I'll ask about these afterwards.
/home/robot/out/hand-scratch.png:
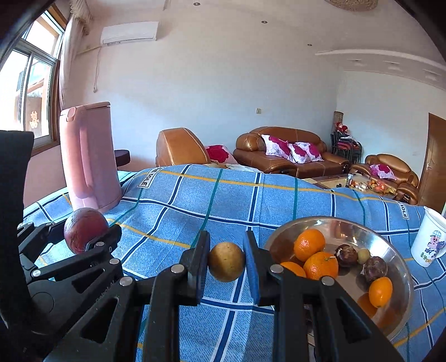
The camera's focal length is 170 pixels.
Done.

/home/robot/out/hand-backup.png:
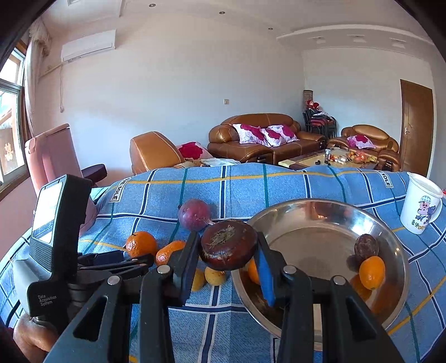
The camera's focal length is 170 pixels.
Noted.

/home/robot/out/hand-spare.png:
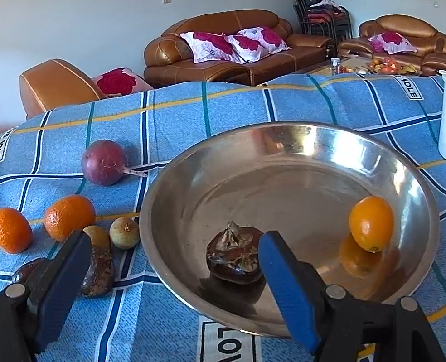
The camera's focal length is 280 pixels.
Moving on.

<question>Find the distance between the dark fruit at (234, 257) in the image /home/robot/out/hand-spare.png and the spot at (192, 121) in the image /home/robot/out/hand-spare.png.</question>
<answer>Approx. 0.20 metres</answer>
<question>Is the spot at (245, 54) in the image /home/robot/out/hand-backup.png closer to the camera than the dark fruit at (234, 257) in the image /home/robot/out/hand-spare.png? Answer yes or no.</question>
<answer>No</answer>
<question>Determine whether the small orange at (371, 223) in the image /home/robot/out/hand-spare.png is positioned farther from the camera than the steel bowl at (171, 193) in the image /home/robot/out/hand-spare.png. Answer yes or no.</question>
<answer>No</answer>
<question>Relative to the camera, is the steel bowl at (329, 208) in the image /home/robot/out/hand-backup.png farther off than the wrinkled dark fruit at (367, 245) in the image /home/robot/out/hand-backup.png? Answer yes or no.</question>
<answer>Yes</answer>
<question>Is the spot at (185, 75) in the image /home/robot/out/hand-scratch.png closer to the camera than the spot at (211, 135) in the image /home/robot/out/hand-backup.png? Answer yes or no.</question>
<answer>Yes</answer>
